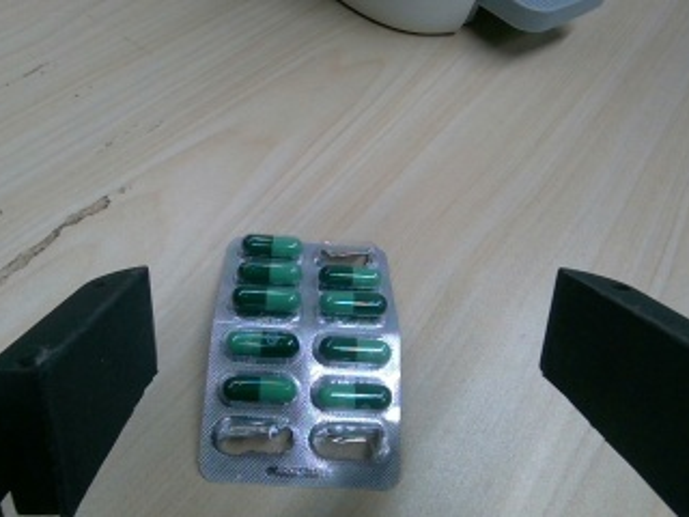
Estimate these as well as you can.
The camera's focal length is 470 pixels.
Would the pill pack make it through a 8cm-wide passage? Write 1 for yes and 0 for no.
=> 1
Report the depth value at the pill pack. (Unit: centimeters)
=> 13.4cm.
